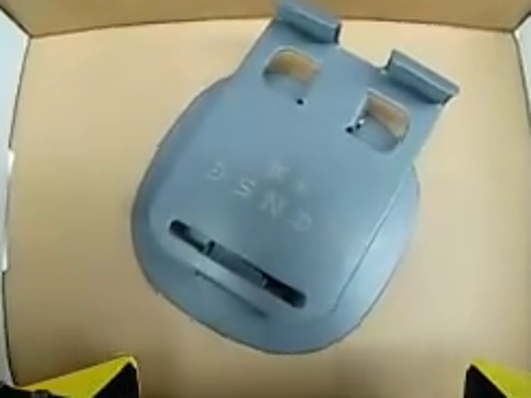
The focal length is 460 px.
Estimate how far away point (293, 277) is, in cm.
12.1
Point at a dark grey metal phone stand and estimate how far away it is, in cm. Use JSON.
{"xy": [276, 206], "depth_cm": 12.4}
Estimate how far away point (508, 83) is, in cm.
14.6
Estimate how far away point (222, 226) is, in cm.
12.3
